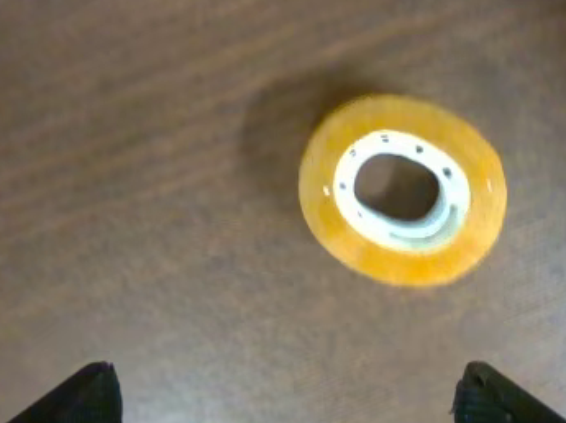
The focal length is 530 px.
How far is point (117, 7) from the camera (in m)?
0.157
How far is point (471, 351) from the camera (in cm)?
17.7
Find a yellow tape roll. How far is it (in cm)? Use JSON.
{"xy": [419, 253], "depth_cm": 15.1}
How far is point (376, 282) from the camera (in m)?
0.173
